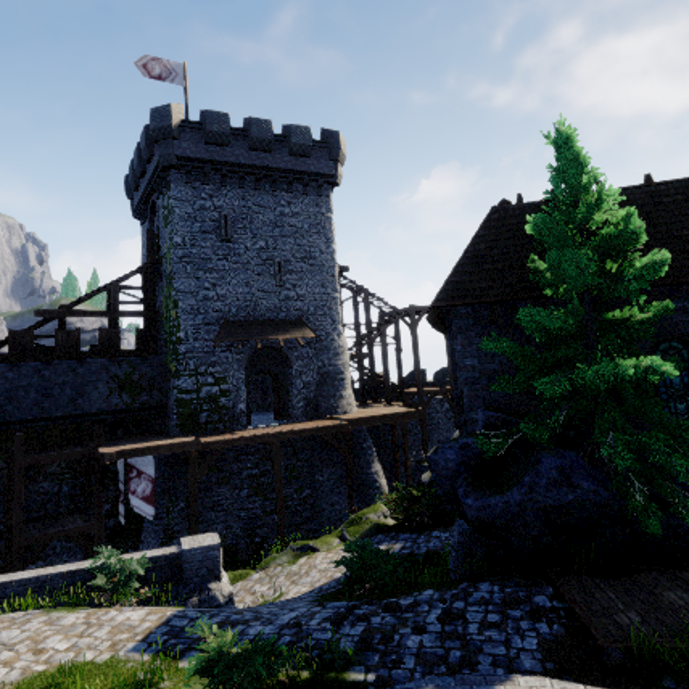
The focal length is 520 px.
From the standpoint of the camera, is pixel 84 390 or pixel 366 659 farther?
pixel 84 390

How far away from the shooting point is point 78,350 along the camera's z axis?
1019 inches

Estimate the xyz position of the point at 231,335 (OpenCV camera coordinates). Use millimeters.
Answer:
(-5964, -578, 26697)

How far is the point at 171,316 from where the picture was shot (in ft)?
86.2

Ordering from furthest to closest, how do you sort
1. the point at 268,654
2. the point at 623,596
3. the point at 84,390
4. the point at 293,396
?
1. the point at 293,396
2. the point at 84,390
3. the point at 623,596
4. the point at 268,654

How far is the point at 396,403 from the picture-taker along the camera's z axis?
3601cm

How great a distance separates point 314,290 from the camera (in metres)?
30.0

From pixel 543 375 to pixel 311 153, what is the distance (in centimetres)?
2228

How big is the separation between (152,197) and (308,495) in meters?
19.7

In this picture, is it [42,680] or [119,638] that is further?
[119,638]

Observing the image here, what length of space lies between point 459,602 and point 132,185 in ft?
102

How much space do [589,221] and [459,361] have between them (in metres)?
5.32

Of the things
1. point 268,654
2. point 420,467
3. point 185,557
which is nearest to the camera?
point 268,654

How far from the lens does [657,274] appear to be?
11.0 m

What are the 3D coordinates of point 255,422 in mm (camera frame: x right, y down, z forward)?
(-5092, 4217, 29469)

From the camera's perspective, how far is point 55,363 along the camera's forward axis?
24471 millimetres

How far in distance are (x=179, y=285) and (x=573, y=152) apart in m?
19.9

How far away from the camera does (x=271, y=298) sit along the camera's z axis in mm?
28548

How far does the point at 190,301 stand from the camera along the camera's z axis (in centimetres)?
2627

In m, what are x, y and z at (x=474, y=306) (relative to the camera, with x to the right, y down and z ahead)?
(3.73, -1.18, 15.18)

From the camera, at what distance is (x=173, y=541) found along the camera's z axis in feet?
78.4

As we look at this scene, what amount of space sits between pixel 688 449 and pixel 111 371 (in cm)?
2393

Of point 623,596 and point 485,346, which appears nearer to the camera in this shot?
point 623,596
